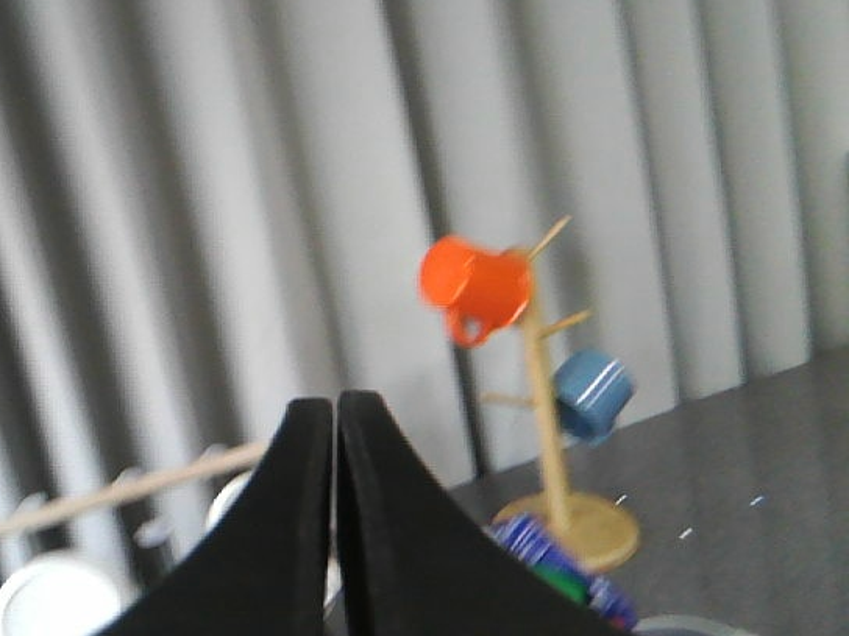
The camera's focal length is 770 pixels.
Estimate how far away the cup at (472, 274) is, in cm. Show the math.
Actual span ~ 8.6 cm
Edge pixels: (446, 237), (509, 324)
Span in pixels = sqrt((509 - 446)**2 + (324 - 237)**2) = 107 px
Depth = focal length * actual span / span in pixels = 770 * 8.6 / 107 = 61.9 cm
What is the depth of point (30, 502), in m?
0.658
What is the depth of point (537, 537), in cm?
37.3
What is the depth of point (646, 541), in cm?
71.6
